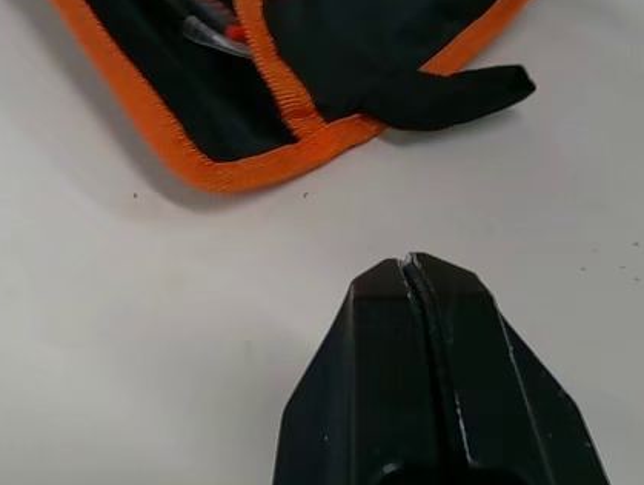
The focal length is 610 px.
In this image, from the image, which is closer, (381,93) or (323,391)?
(323,391)

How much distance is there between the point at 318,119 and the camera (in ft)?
0.618

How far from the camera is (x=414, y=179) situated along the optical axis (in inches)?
7.12

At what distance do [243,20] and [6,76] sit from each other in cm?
7.8

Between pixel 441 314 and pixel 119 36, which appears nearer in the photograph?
pixel 441 314

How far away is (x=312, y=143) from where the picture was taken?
0.184m

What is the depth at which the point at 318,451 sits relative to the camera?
0.062 metres

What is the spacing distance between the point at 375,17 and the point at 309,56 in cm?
3.2

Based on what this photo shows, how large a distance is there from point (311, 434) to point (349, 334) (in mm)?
12

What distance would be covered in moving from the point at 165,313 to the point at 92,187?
47mm

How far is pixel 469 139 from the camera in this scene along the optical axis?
0.191m

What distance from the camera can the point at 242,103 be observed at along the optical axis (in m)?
0.193

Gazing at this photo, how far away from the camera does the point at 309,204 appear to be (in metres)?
0.173

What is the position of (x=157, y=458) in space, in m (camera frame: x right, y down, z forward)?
(-0.035, 0.046, 0.132)

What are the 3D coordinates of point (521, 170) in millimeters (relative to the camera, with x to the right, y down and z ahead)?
(63, -23, 186)

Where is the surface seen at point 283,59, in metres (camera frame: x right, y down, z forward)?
(-0.012, -0.060, 0.196)

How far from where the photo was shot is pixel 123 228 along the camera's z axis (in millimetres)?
166

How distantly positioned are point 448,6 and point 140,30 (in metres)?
0.109

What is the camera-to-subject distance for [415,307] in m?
0.075
